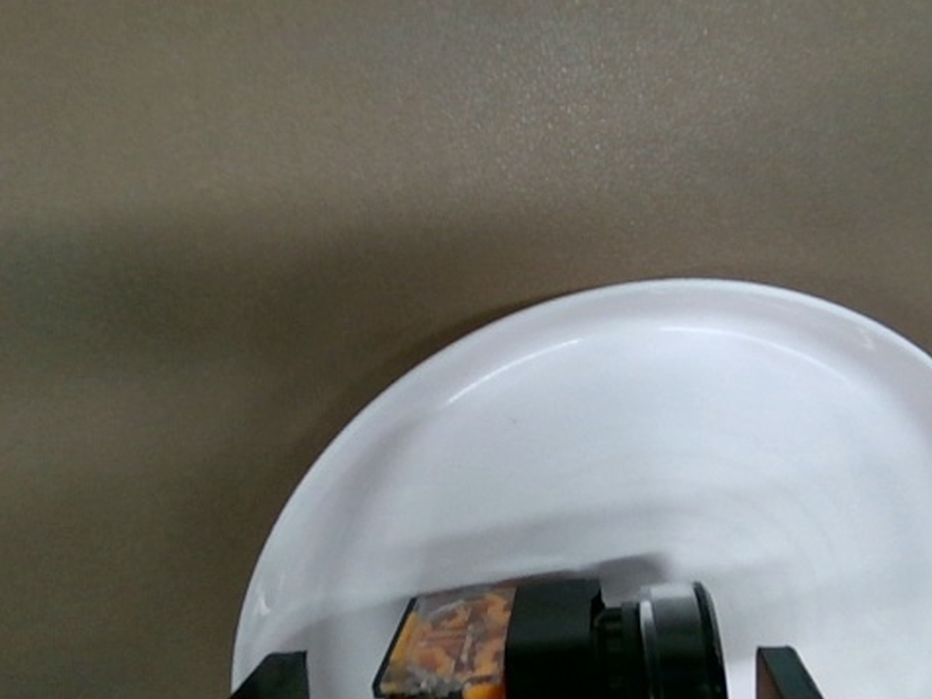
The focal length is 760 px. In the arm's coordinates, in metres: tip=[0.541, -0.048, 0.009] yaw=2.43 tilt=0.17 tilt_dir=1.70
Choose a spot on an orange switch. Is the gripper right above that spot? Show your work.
Orange switch: at (549, 688)
Where the gripper would land: (531, 662)
Offset right in the picture ≈ 0.002 m
Offset up in the picture ≈ 0.008 m (as if seen from straight overhead; perspective puts the point's pixel below the landing spot)
Picture right, in the arm's axes = (cos(yaw), sin(yaw)) = (cos(2.43), sin(2.43)) = (-0.757, 0.653)
Picture up, in the arm's axes = (-sin(yaw), cos(yaw)) = (-0.653, -0.757)
Move = offset right × picture right + offset up × picture up = 0.002 × (-0.757, 0.653) + 0.008 × (-0.653, -0.757) = (-0.007, -0.005) m
Goal = tip + move = (0.541, -0.048) + (-0.007, -0.005) = (0.534, -0.053) m
Length of the move = √((-0.007)² + (-0.005)²) = 0.009 m
Lined up (within 0.02 m)? 0.009 < 0.02, so yes
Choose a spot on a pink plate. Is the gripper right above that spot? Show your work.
Pink plate: at (872, 441)
Where the gripper would land: (531, 662)
Offset right in the picture ≈ 0.080 m
Offset up in the picture ≈ 0.043 m
Picture right, in the arm's axes = (cos(yaw), sin(yaw)) = (cos(2.43), sin(2.43)) = (-0.757, 0.653)
Picture up, in the arm's axes = (-sin(yaw), cos(yaw)) = (-0.653, -0.757)
Move = offset right × picture right + offset up × picture up = 0.080 × (-0.757, 0.653) + 0.043 × (-0.653, -0.757) = (-0.089, 0.020) m
Goal = tip + move = (0.541, -0.048) + (-0.089, 0.020) = (0.452, -0.028) m
Length of the move = √((-0.089)² + 0.020²) = 0.091 m
Lined up (within 0.02 m)? 0.091 ≥ 0.02, so no
